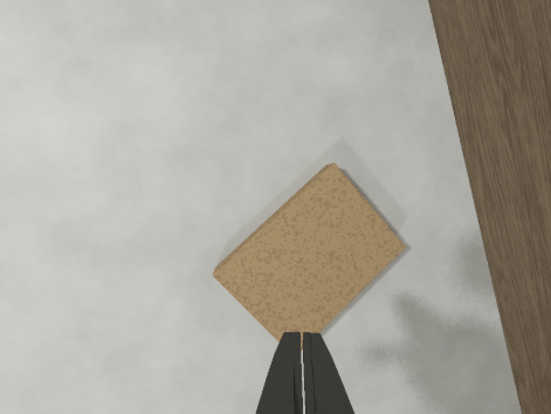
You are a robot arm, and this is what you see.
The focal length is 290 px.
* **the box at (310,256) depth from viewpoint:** 23.4 centimeters.
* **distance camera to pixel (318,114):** 25.4 centimeters.
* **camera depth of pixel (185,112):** 24.1 centimeters.
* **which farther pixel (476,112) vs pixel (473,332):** Pixel (476,112).
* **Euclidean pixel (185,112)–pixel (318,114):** 11.5 centimeters.
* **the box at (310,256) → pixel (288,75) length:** 15.7 centimeters.
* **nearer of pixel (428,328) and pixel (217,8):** Pixel (217,8).
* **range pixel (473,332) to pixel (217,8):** 38.7 centimeters.
